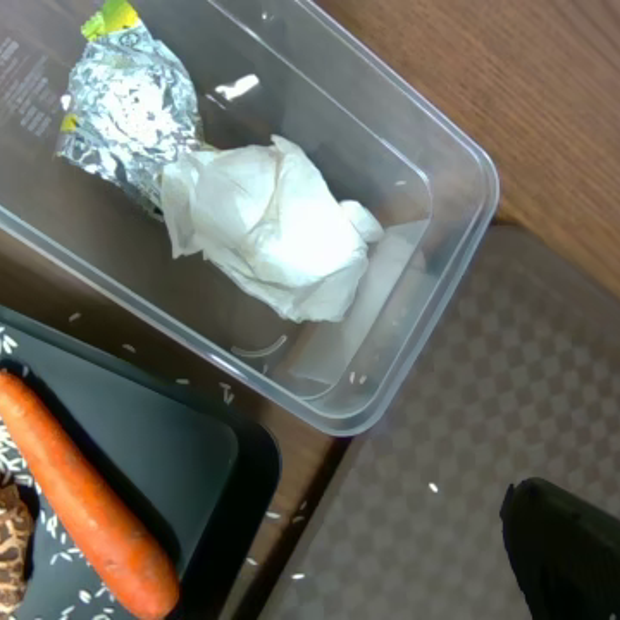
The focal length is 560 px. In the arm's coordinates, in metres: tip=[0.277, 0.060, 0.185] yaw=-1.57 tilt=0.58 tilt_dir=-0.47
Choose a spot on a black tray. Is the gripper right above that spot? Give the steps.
Black tray: at (150, 431)
Spot straight below the gripper: (132, 396)
Gap right in the image ~ 0.010 m
Gap up in the image ~ -0.017 m
Image right, in the arm's axes = (cos(yaw), sin(yaw)) = (cos(-1.57), sin(-1.57)) = (0.001, -1.000)
Image up, in the arm's axes = (-sin(yaw), cos(yaw)) = (1.000, 0.001)
Move = gap right * image right + gap up * image up = 0.010 * (0.001, -1.000) + (-0.017) * (1.000, 0.001) = (-0.017, -0.010) m
New position = tip + move = (0.277, 0.060) + (-0.017, -0.010) = (0.260, 0.050) m
Distance to move = sqrt((-0.017)**2 + (-0.010)**2) = 0.01972 m
Lined up (within 0.02 m)? 0.01972 < 0.02, so yes
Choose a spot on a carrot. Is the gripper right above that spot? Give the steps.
Carrot: at (128, 558)
Spot straight below the gripper: (132, 396)
Gap right in the image ~ -0.002 m
Gap up in the image ~ -0.070 m
Image right, in the arm's axes = (cos(yaw), sin(yaw)) = (cos(-1.57), sin(-1.57)) = (0.001, -1.000)
Image up, in the arm's axes = (-sin(yaw), cos(yaw)) = (1.000, 0.001)
Move = gap right * image right + gap up * image up = -0.002 * (0.001, -1.000) + (-0.070) * (1.000, 0.001) = (-0.070, 0.002) m
New position = tip + move = (0.277, 0.060) + (-0.070, 0.002) = (0.207, 0.062) m
Distance to move = sqrt((-0.070)**2 + 0.002**2) = 0.070 m
Lined up (within 0.02 m)? 0.070 >= 0.02, so no
